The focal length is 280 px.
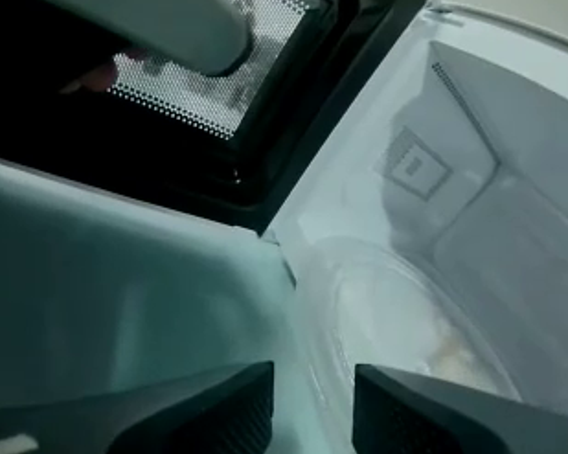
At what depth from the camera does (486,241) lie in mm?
353

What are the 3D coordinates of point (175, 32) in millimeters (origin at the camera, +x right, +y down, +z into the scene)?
(-32, -56, 70)

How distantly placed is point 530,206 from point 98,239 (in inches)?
19.40

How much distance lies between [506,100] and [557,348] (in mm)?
329

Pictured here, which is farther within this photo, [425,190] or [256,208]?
[425,190]

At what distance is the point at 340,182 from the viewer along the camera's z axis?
0.810ft

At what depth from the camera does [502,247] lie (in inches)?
13.07

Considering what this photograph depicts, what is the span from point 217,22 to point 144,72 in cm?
13.3

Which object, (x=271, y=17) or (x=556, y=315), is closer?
(x=271, y=17)

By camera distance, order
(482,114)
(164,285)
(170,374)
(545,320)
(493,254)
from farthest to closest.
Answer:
(493,254) → (545,320) → (482,114) → (164,285) → (170,374)

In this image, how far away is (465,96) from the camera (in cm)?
21.3

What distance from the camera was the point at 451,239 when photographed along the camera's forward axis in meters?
0.40

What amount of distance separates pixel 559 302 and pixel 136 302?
1.523ft

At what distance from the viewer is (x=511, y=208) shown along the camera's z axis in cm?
32.6

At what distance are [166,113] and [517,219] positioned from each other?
1.449 ft

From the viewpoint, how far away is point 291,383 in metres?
0.18

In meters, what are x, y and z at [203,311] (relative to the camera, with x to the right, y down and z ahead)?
(-0.060, 0.061, 0.198)

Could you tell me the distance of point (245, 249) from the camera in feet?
0.85

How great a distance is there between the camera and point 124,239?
19.8 centimetres

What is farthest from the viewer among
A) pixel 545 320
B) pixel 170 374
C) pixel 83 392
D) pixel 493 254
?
pixel 493 254

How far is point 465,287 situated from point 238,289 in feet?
1.14

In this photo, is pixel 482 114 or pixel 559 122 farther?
pixel 482 114

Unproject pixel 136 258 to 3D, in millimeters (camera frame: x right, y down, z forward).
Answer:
(-108, 22, 195)
